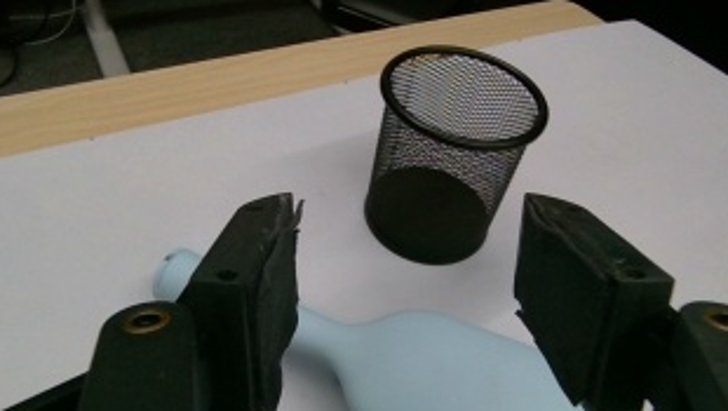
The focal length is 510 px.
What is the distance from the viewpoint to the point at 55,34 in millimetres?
1561

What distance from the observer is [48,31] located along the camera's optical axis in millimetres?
1562

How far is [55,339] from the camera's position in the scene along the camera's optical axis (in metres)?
0.25

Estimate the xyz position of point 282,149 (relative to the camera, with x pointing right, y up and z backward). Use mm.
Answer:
(-58, 40, -370)

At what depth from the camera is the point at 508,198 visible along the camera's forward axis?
36.3 cm

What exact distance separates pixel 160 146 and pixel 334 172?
0.12 metres

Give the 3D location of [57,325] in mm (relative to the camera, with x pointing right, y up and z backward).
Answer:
(-154, -60, -255)

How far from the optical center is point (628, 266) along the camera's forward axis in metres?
0.08

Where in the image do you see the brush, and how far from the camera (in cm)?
(454, 405), 21.2 cm

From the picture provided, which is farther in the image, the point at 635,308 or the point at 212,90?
the point at 212,90

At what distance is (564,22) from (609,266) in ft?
2.03

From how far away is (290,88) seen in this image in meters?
0.46

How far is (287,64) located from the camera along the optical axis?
1.579ft

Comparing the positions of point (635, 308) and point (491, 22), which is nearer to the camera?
point (635, 308)

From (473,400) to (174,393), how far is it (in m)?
0.18

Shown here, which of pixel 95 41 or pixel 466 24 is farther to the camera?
pixel 95 41

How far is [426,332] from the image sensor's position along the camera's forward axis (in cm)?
23.1

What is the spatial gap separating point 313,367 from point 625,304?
8.06 inches
